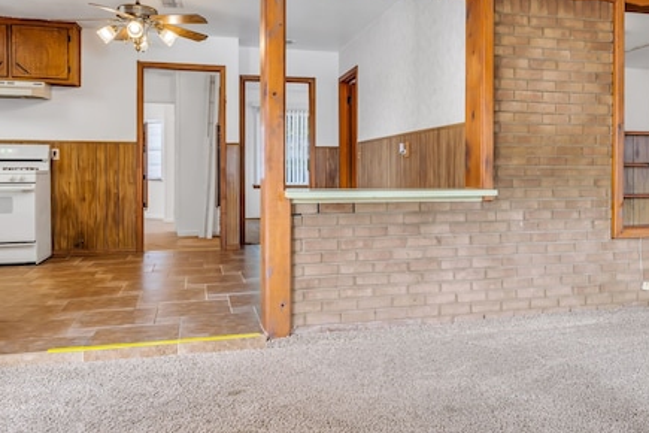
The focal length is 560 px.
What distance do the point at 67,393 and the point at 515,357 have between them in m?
2.15

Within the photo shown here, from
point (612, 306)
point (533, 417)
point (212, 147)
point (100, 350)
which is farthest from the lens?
point (212, 147)

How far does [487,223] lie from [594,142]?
974mm

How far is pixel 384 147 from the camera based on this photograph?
18.1 feet

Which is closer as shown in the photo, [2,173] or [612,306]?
[612,306]

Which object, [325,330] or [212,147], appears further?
[212,147]

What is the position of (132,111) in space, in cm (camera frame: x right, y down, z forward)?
(-207, -115, 624)

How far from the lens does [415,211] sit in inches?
137

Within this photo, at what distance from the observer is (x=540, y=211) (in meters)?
3.63

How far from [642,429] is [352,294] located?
1747 millimetres

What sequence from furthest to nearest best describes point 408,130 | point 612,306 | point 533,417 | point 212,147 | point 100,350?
1. point 212,147
2. point 408,130
3. point 612,306
4. point 100,350
5. point 533,417

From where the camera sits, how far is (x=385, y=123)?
5451 mm

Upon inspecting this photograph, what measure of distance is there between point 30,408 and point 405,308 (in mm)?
1993

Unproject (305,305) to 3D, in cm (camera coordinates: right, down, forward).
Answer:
(-11, 52, 340)

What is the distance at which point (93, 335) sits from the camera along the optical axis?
330cm

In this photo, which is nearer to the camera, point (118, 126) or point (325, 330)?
point (325, 330)

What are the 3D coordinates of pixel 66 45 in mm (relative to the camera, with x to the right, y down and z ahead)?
(-2603, -1745, 5864)

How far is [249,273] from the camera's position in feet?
16.2

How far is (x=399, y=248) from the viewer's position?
11.4 ft

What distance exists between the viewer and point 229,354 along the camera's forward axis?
10.2 feet

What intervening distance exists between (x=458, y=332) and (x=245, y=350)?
4.12ft

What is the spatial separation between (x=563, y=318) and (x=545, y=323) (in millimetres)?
169

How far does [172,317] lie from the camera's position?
361cm
